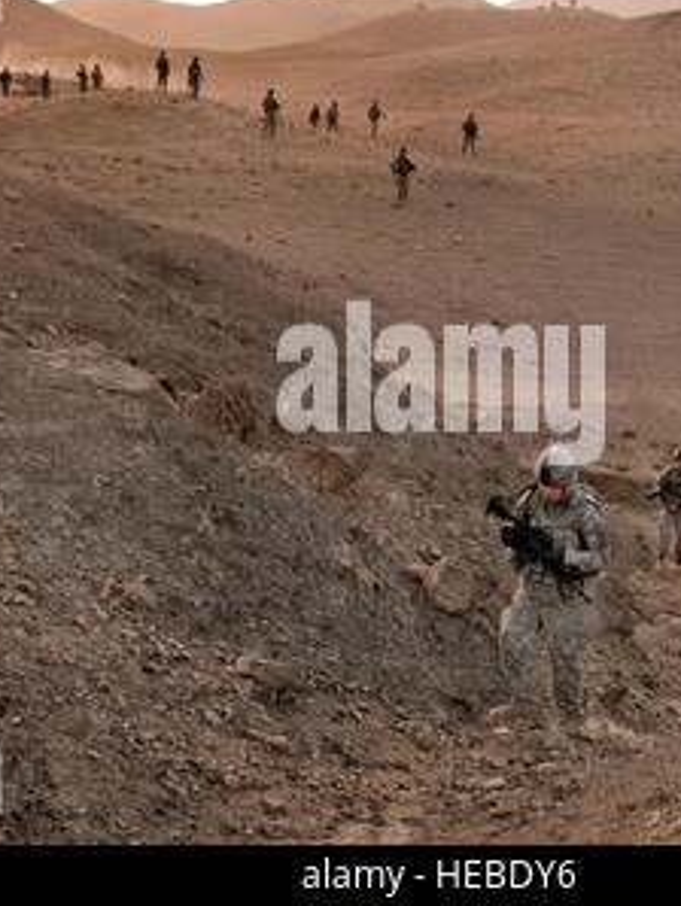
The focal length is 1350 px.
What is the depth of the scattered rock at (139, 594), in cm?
794.7
